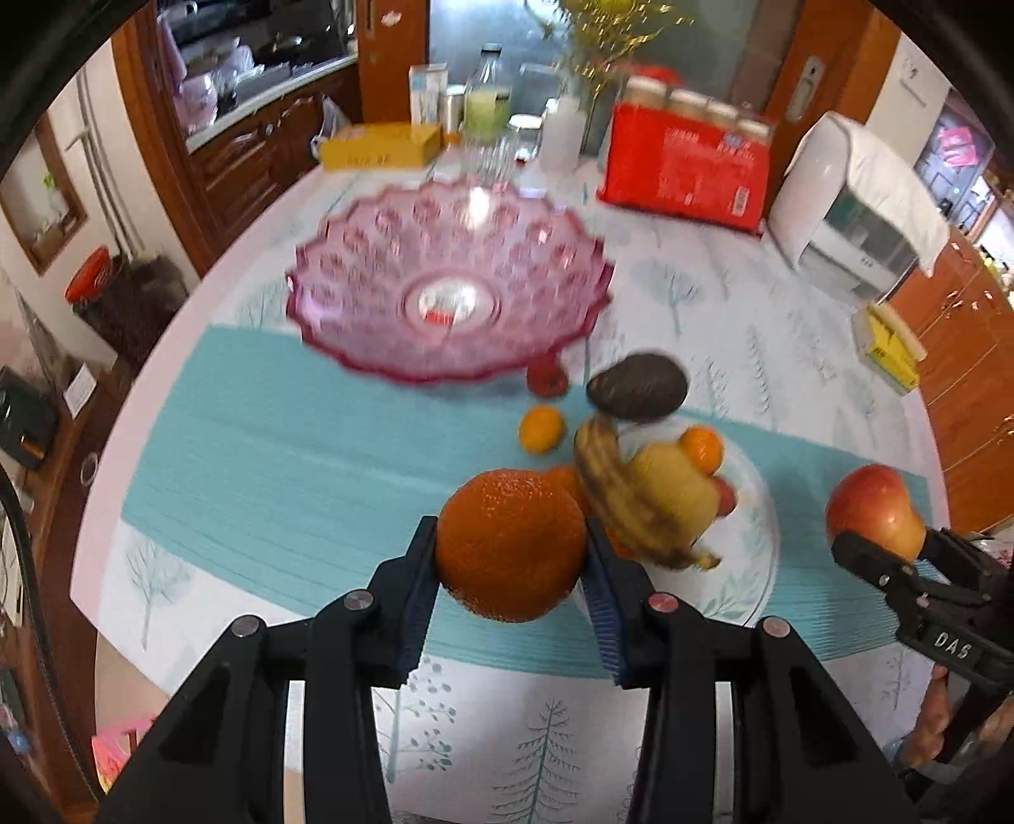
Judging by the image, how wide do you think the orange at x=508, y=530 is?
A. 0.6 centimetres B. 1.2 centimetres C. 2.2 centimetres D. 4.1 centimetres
D. 4.1 centimetres
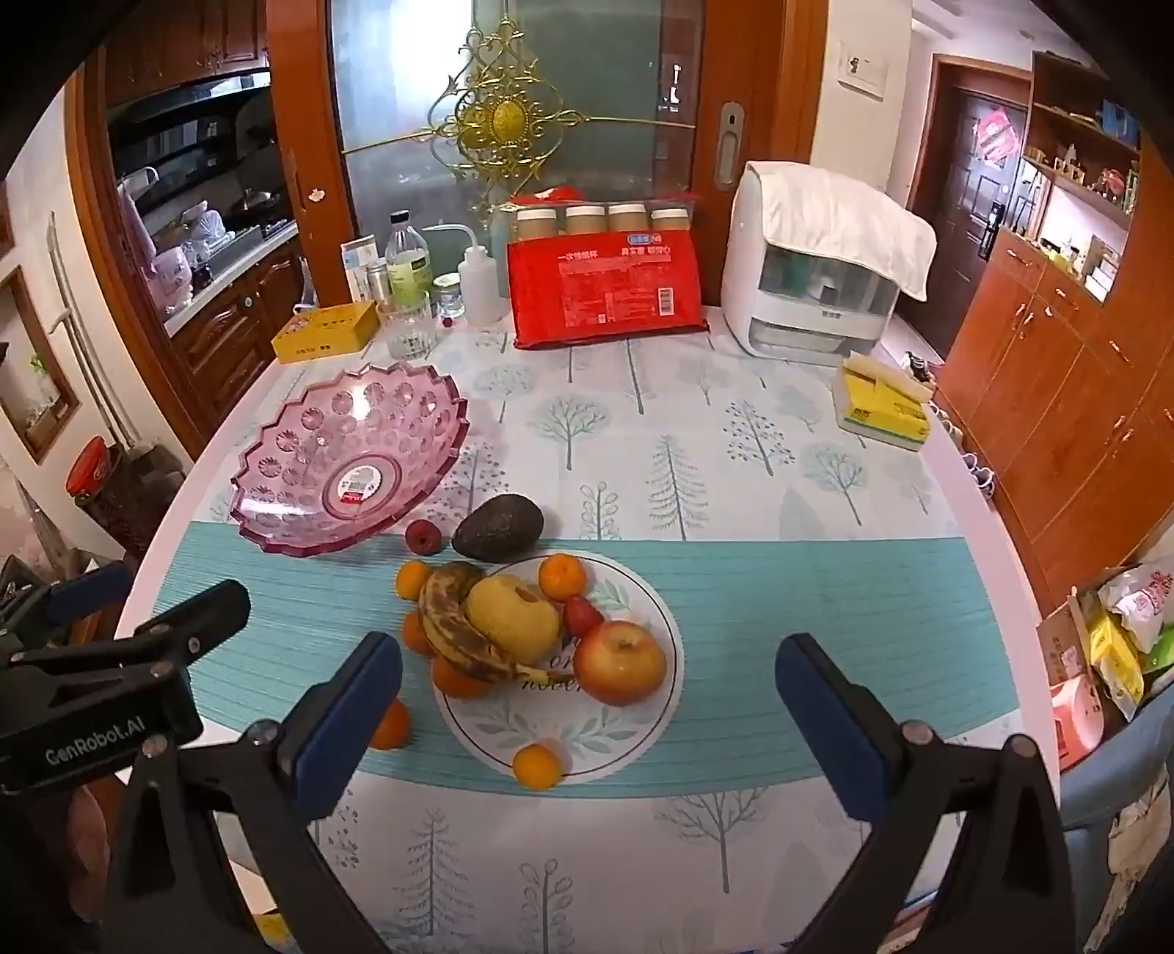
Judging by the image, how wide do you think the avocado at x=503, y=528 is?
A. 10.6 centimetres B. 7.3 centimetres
B. 7.3 centimetres
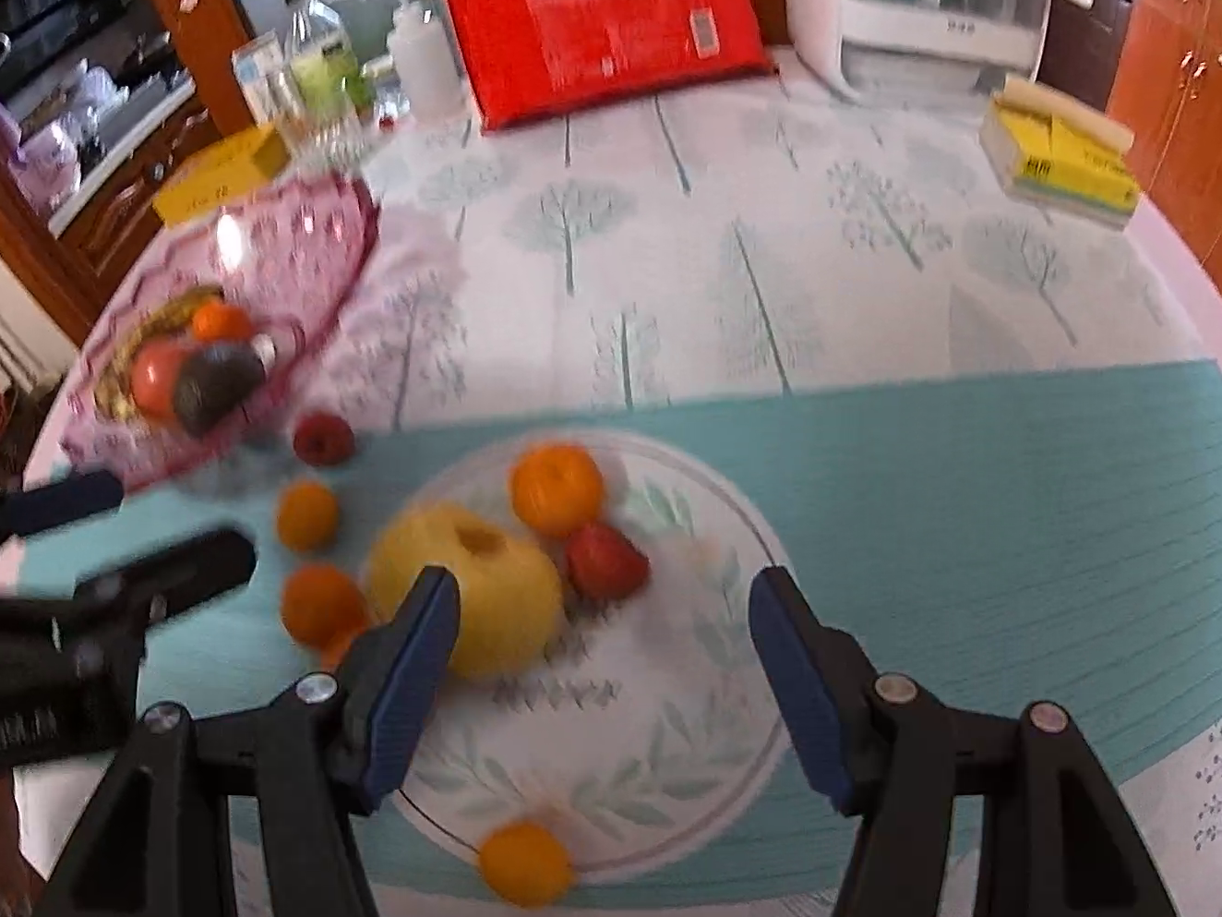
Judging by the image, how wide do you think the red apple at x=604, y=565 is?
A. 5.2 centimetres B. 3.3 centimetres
B. 3.3 centimetres
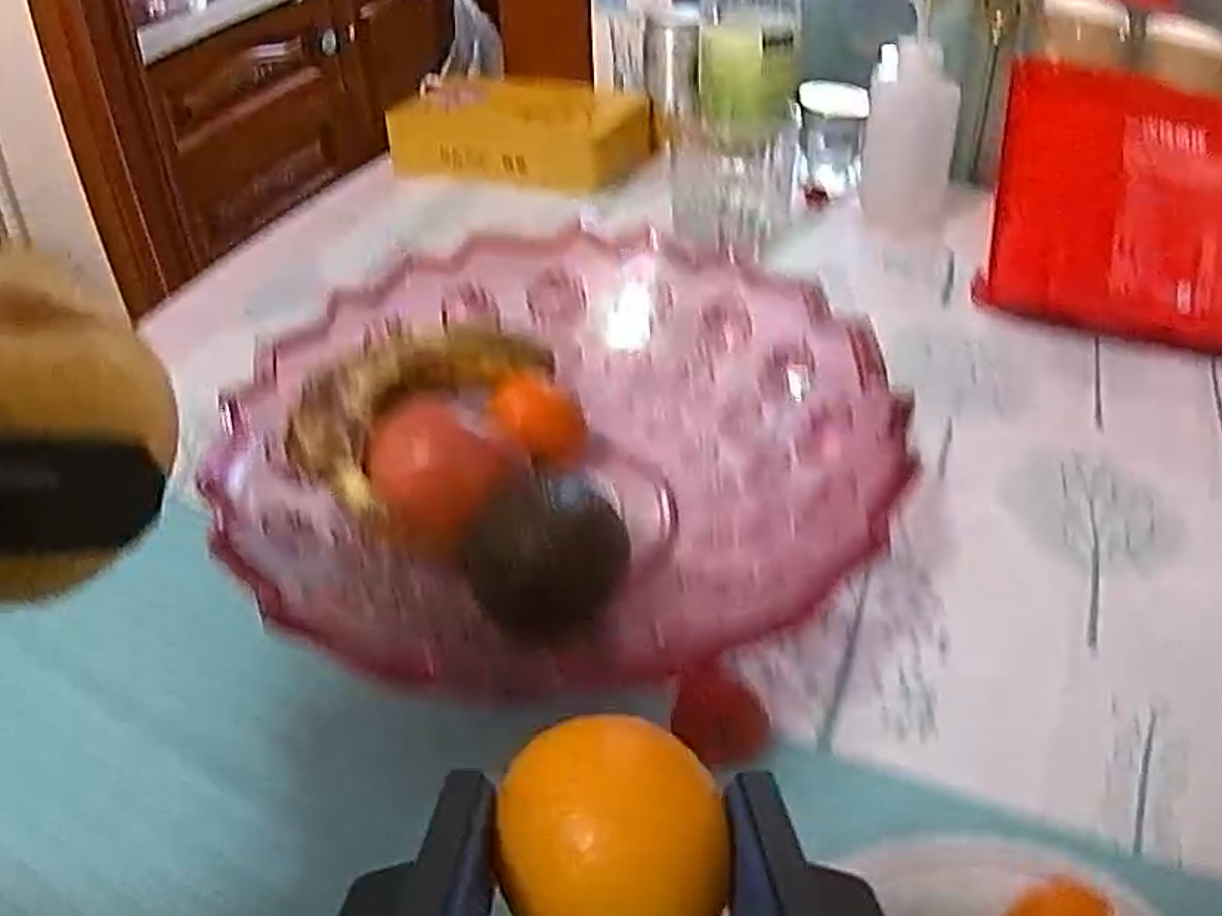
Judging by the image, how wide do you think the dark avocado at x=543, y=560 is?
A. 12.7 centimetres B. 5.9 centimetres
B. 5.9 centimetres
